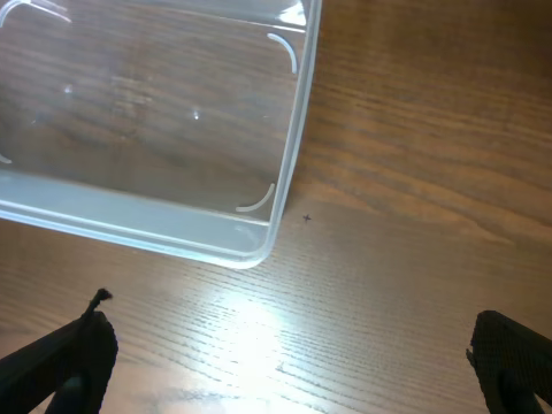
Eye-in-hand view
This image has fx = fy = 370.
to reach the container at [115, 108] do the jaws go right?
no

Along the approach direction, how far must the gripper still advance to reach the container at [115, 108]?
approx. 255 millimeters

